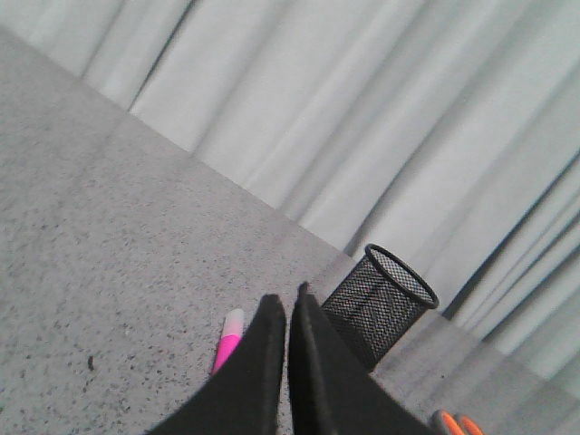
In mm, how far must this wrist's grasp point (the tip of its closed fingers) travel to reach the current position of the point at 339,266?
556

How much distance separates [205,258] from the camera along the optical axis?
424mm

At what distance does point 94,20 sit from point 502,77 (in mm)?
577

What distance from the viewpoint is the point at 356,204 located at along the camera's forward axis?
2.329 ft

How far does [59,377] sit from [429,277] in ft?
2.284

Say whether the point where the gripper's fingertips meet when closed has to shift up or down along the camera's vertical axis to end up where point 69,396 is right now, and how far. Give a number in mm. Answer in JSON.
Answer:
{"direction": "down", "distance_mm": 65}

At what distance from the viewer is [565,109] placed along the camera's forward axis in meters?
0.718

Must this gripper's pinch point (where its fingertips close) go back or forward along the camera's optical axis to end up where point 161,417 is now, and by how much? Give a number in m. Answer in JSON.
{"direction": "forward", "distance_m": 0.132}

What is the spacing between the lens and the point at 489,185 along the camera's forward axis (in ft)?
2.508

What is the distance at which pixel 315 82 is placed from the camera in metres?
0.650

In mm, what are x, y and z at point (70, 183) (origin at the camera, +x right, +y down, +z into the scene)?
(-187, -14, 382)

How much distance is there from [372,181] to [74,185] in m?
0.442

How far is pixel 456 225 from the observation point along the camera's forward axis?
0.748 metres

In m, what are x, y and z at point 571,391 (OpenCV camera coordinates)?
(0.577, 0.396, 0.925)

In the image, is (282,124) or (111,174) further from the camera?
(282,124)

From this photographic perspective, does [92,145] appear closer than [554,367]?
Yes

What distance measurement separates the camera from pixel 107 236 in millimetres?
353

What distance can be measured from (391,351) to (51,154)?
0.417 meters

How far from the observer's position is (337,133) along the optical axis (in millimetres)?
692

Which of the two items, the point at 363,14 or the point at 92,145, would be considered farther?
the point at 363,14

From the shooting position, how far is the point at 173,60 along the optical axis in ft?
1.979

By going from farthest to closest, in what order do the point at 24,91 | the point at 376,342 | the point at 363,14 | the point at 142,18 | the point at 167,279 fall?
the point at 363,14 > the point at 142,18 > the point at 24,91 > the point at 376,342 > the point at 167,279

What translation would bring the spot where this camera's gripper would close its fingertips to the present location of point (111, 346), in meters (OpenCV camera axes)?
(-0.105, 0.054, 0.150)

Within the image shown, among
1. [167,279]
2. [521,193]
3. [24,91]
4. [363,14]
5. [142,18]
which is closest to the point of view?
[167,279]

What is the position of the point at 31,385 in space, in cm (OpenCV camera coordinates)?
(-12.5, 8.9, 21.6)

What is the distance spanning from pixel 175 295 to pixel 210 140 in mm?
372
